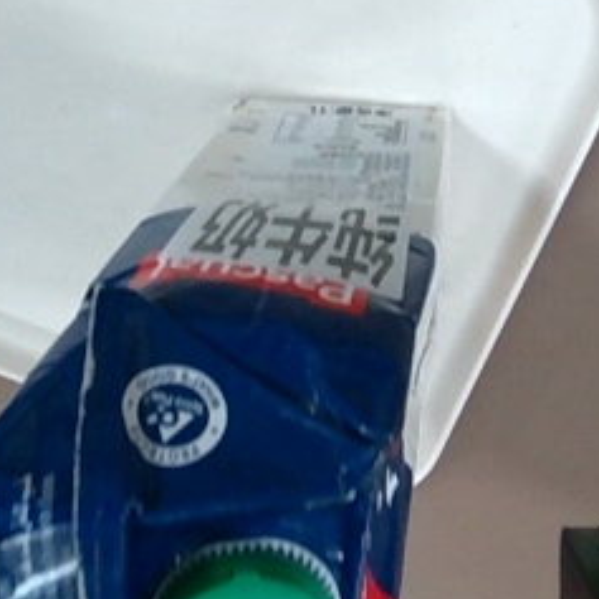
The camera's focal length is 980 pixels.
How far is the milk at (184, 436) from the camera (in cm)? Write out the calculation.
Physical span ≈ 6.9 cm
Edge pixels: (1, 417), (411, 461)
Span in pixels = sqrt((411 - 1)^2 + (461 - 417)^2) = 412 px
Distance = focal length * physical span / span in pixels = 980 * 6.9 / 412 = 16.4 cm
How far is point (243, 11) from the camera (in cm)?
32.0
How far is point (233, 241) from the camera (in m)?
0.20
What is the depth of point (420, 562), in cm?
38.9
